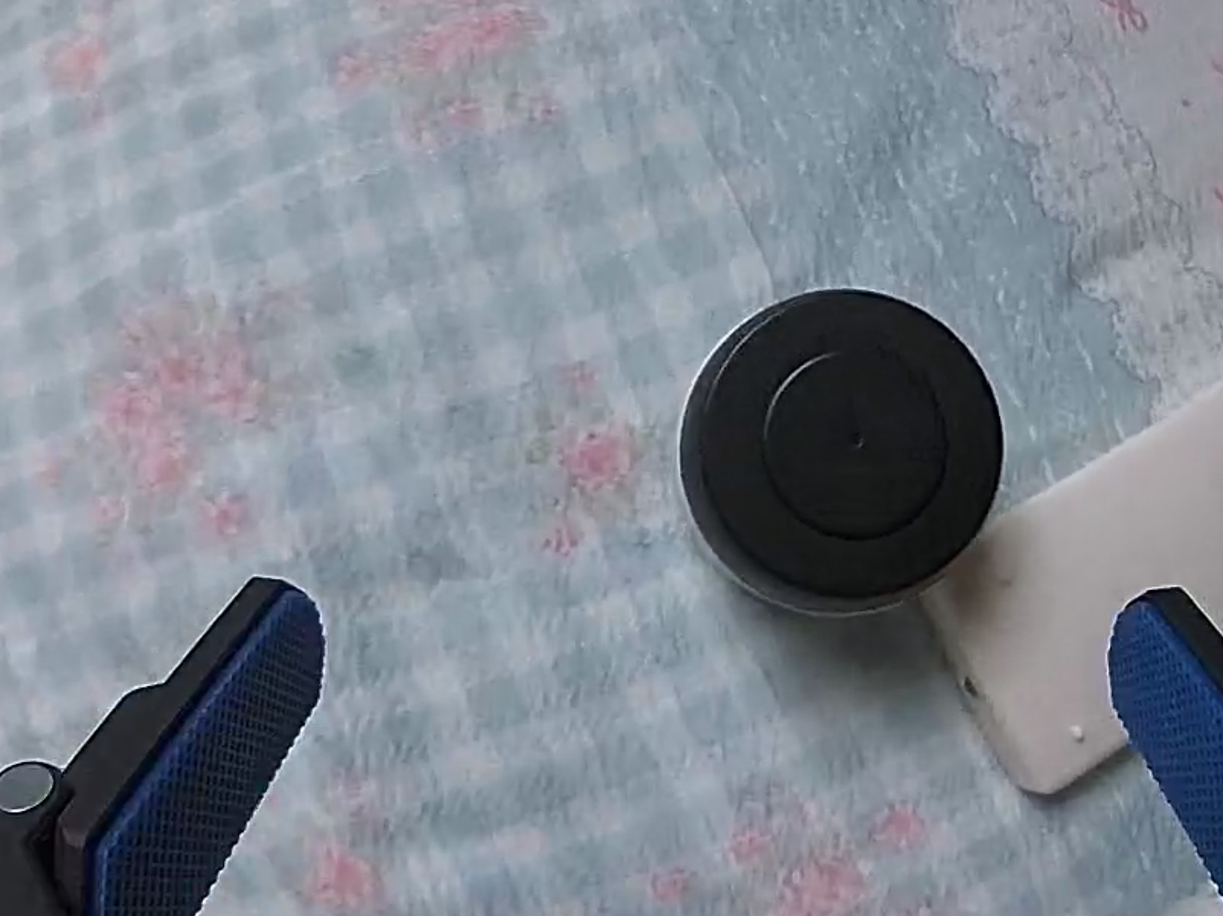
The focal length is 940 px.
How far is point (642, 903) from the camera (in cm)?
15.6
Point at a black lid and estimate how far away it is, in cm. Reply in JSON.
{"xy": [842, 427], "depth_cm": 14.4}
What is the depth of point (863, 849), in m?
0.164
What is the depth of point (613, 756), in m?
0.164
